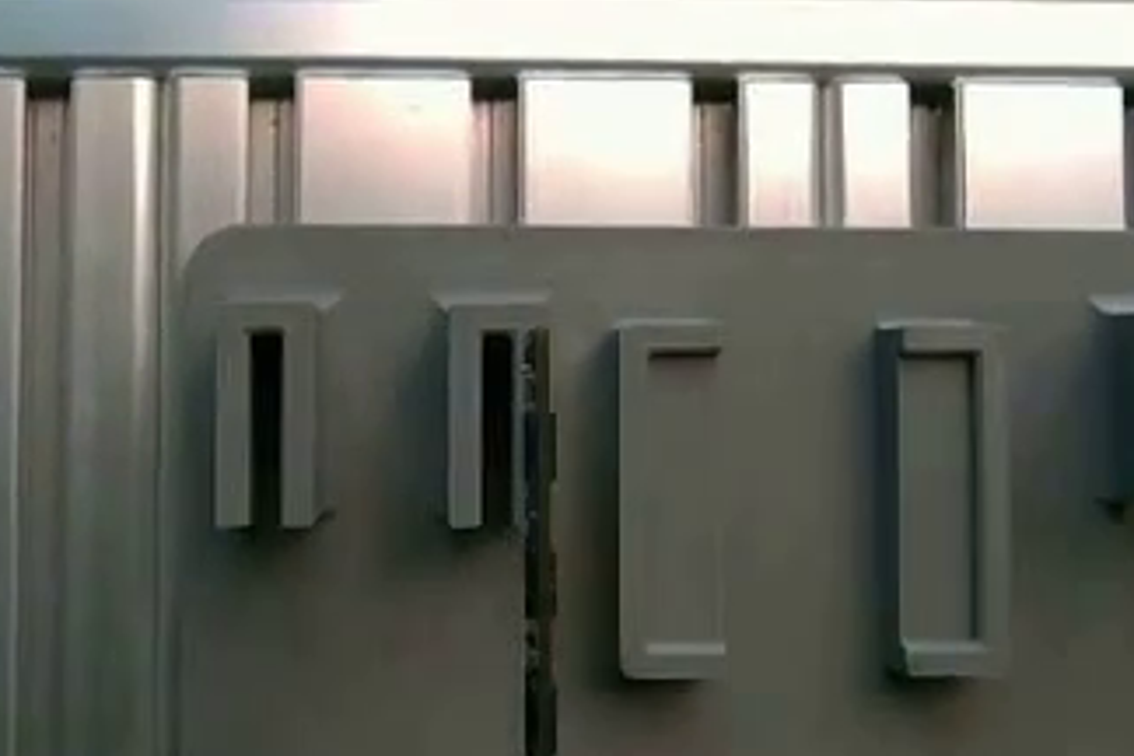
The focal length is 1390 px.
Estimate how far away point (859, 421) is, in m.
0.239
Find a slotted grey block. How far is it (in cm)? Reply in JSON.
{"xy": [946, 442], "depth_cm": 23.1}
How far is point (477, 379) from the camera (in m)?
0.216
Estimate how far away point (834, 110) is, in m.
0.249
